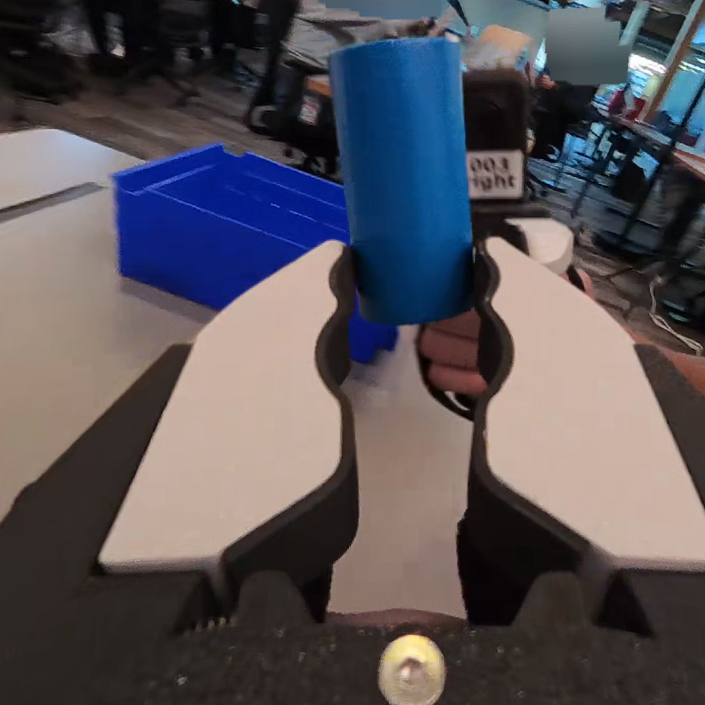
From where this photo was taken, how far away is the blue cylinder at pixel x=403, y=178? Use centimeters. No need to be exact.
Approx. 11 centimeters.
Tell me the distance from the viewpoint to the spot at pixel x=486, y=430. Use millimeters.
Approx. 77 millimeters.
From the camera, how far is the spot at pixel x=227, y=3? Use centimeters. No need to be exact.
Approx. 415 centimeters.
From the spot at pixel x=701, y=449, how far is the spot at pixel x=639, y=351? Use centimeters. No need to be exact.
Approx. 2 centimeters.
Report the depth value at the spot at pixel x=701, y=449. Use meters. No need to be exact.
Approx. 0.07 meters.
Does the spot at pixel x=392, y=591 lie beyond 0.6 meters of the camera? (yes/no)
No.
